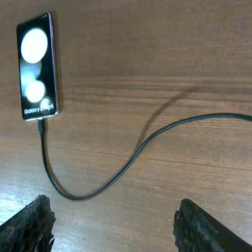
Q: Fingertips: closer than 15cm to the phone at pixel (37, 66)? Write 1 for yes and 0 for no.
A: 0
